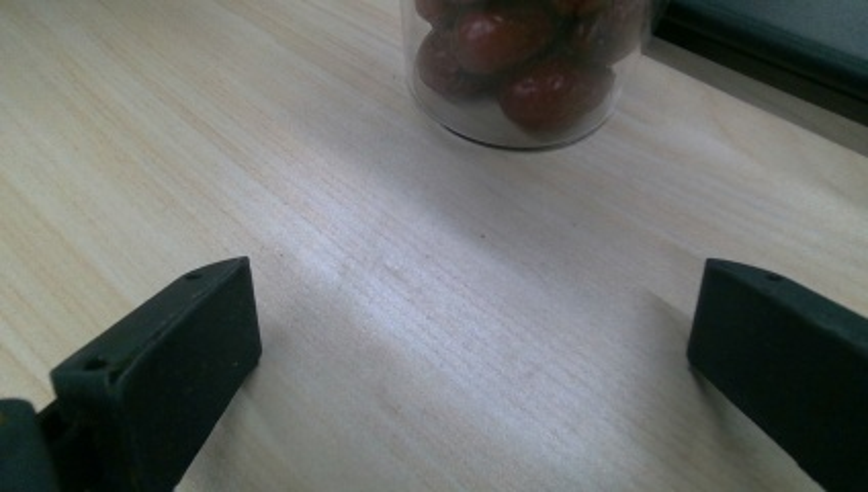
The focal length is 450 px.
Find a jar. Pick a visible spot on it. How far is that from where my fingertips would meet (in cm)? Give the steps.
Where the fingertips would meet: at (468, 271), depth: about 11.2 cm
Jar: at (518, 64), depth: about 10.0 cm
Ahead = object depth - fingertip depth = 10.0 - 11.2 = -1.2 cm
Right of the fingertips: about 1.0 cm
Down from the fingertips: about -4.7 cm
Total distance = sqrt(ahead^2 + right^2 + down^2) = sqrt((-1.2)^2 + 1.0^2 + (-4.7)^2) = 5.0 cm
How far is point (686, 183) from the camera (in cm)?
11.7
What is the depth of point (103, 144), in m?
0.123
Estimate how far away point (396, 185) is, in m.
0.116
